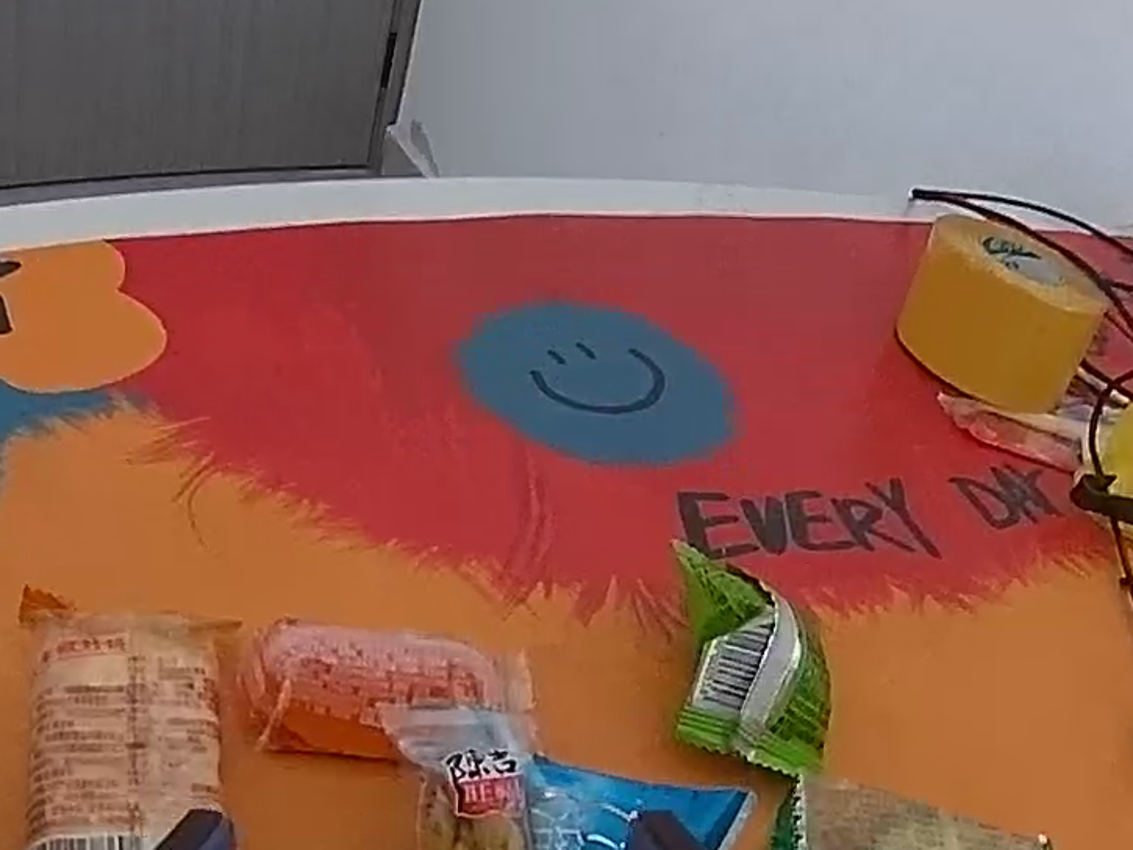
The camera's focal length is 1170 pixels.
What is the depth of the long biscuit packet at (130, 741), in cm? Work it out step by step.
True span: about 3.9 cm
Opposite edges: (30, 736), (220, 746)
Span in the image = sqrt((220 - 30)^2 + (746 - 736)^2) = 190 px
Distance from the camera = focal length * true span / span in the image = 1170 * 3.9 / 190 = 24.0 cm
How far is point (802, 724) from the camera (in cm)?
27.1
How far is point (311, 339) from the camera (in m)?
0.373
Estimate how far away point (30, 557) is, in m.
0.285
